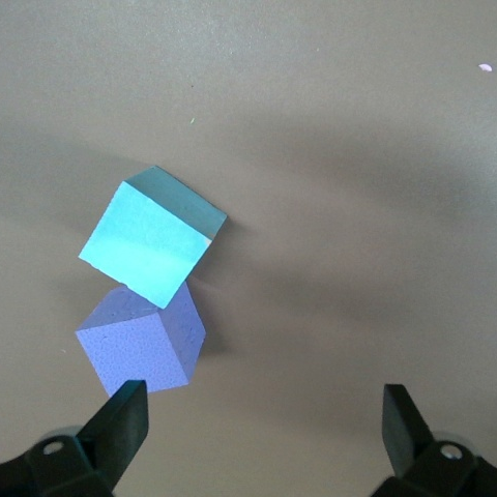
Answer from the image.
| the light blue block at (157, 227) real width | 2.4 inches. |
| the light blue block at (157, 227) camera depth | 9.4 inches. |
